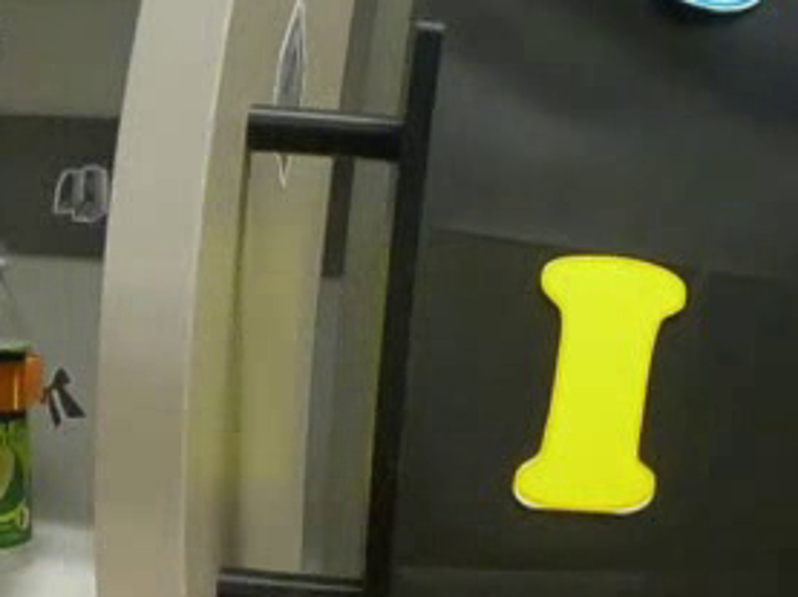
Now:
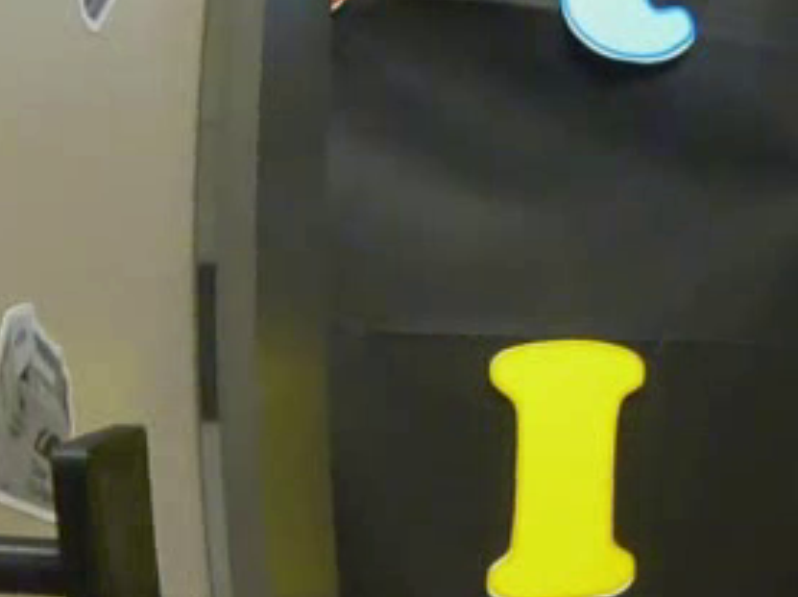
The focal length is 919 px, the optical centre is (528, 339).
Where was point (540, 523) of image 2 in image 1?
[571, 431]
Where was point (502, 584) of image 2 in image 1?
[528, 487]
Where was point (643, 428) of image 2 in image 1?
[678, 350]
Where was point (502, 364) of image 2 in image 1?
[553, 273]
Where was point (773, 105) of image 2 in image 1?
out of view
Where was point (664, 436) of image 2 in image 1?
[697, 361]
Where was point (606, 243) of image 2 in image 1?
[662, 173]
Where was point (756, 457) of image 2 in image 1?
[780, 394]
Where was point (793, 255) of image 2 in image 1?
out of view
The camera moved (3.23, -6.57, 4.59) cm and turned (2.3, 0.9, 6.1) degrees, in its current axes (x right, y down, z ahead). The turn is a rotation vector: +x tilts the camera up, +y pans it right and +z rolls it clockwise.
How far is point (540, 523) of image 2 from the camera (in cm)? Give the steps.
In image 1: (571, 431)
Lens distortion: too large to triangulate
Depth ≈ 94.6 cm
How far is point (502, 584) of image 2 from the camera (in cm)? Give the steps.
In image 1: (528, 487)
Lens distortion: too large to triangulate
Depth ≈ 93.5 cm
